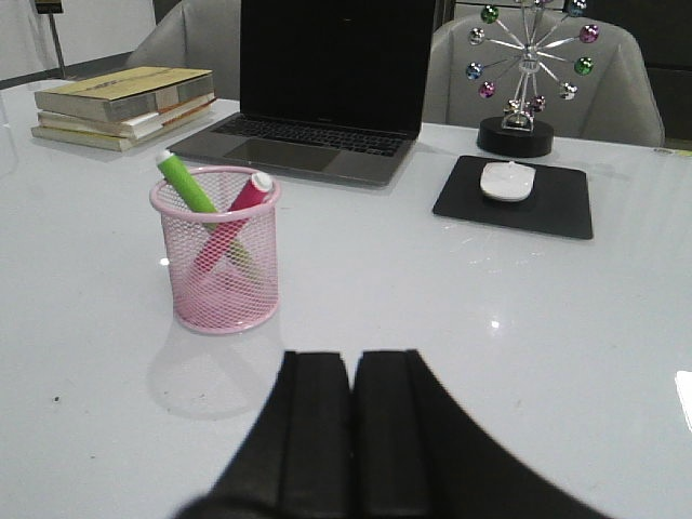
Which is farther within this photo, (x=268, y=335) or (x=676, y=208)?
(x=676, y=208)

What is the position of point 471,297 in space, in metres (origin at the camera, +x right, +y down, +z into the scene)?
(0.107, 0.042, 0.441)

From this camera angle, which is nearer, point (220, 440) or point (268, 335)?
point (220, 440)

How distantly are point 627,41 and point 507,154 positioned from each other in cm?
36.8

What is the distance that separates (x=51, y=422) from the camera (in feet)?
1.04

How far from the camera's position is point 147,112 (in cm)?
74.8

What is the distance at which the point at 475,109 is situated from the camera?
100.8cm

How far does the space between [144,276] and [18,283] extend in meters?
0.10

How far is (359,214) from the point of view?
57.4 centimetres

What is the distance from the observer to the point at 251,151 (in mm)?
705

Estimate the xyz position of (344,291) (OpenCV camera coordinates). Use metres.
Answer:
(0.002, 0.037, 0.445)

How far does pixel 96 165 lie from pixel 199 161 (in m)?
0.12

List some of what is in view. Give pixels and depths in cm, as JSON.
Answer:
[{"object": "pink marker", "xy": [240, 201], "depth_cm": 35.6}, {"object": "lime green marker", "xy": [185, 184], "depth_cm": 38.2}, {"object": "pink holder", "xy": [218, 254], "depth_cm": 35.7}]

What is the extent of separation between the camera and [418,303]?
432mm

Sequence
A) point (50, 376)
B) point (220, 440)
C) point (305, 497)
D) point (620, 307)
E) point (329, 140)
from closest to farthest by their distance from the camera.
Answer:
1. point (305, 497)
2. point (220, 440)
3. point (50, 376)
4. point (620, 307)
5. point (329, 140)

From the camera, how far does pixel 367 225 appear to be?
1.808 feet

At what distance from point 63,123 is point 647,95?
87.9cm

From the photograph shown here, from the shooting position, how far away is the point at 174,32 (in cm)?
120.5
